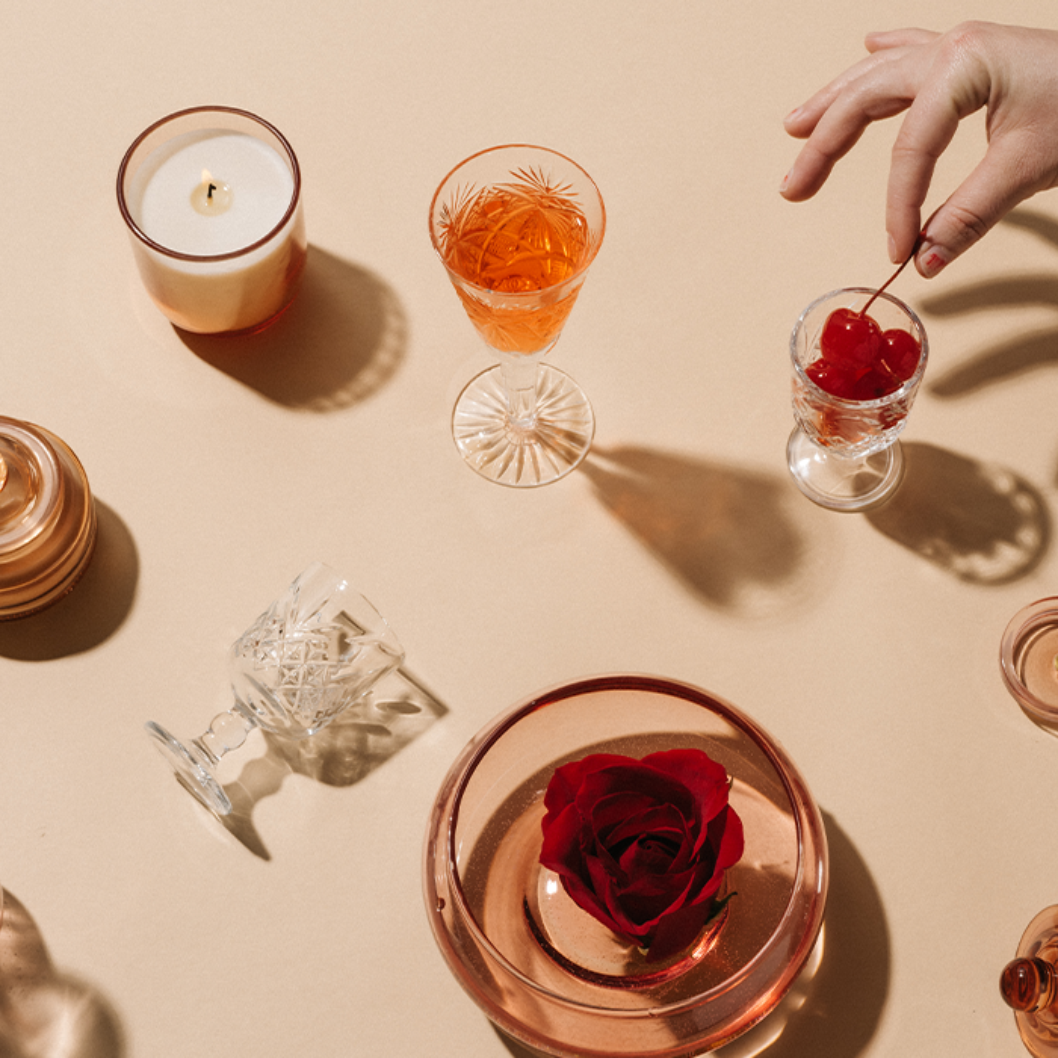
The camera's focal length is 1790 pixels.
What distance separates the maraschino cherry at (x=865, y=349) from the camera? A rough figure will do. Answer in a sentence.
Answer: The maraschino cherry at (x=865, y=349) appears at a camera distance of 67 cm.
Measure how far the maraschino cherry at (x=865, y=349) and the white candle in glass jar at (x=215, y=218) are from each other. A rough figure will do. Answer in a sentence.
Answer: The real-world distance between the maraschino cherry at (x=865, y=349) and the white candle in glass jar at (x=215, y=218) is approximately 27 cm.
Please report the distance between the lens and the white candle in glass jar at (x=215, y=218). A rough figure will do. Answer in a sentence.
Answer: The distance between the lens and the white candle in glass jar at (x=215, y=218) is 72 cm.
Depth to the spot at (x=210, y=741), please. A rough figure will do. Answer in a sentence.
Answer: The distance from the camera to the spot at (x=210, y=741) is 68 cm.
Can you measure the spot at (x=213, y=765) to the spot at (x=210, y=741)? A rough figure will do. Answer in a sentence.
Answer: The real-world distance between the spot at (x=213, y=765) and the spot at (x=210, y=741) is approximately 1 cm.
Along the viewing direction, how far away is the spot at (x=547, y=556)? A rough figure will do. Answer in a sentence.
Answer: The estimated depth of the spot at (x=547, y=556) from the camera is 72 cm.
